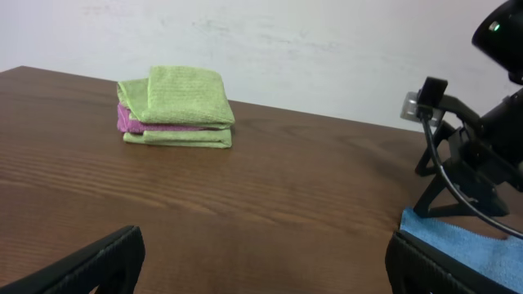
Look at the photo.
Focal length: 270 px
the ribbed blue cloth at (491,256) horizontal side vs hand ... Right.
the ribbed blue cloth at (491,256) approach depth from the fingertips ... 0.17 metres.
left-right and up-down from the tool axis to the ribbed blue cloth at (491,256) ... Right: 0.29 metres / down: 0.20 metres.
